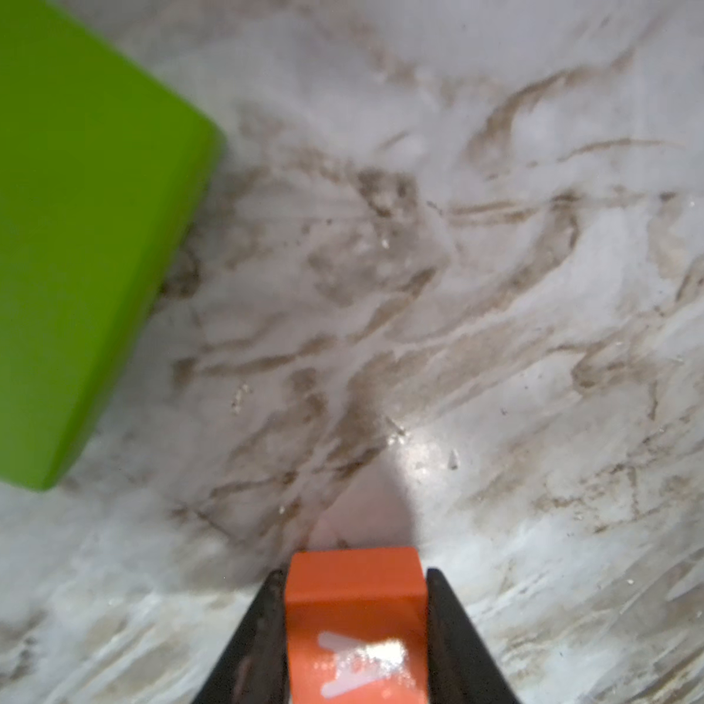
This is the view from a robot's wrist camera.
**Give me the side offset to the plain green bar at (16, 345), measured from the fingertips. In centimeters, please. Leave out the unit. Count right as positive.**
-4.8

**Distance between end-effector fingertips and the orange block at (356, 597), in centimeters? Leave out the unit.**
1.7

